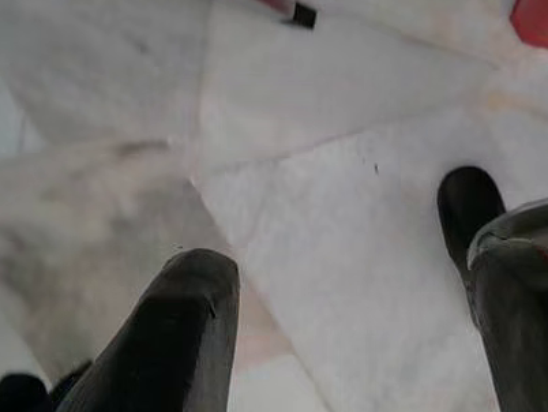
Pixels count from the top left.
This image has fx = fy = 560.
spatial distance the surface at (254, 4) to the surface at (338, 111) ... 15.6cm.
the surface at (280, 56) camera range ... 63.6cm.
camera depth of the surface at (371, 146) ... 62.0cm.
